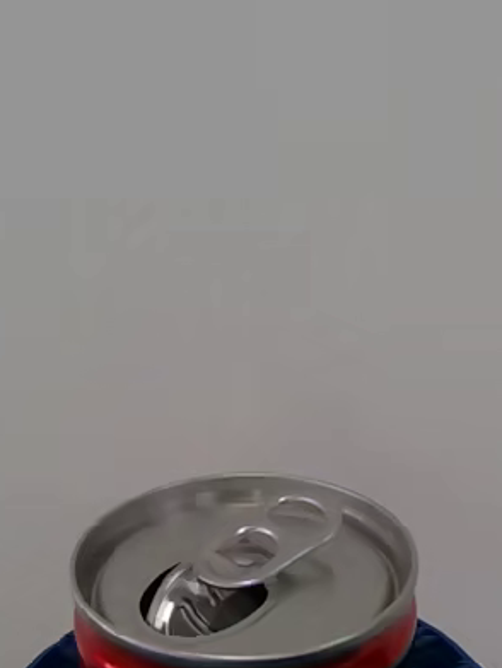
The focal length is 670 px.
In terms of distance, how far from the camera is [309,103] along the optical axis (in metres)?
0.227

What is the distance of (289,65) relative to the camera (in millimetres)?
227

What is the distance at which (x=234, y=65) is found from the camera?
0.229m

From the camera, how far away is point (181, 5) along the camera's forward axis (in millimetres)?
230

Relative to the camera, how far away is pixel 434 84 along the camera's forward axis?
0.221 meters

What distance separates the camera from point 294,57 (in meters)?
0.227

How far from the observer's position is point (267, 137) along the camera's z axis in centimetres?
23.0

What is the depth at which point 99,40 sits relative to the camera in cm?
23.4
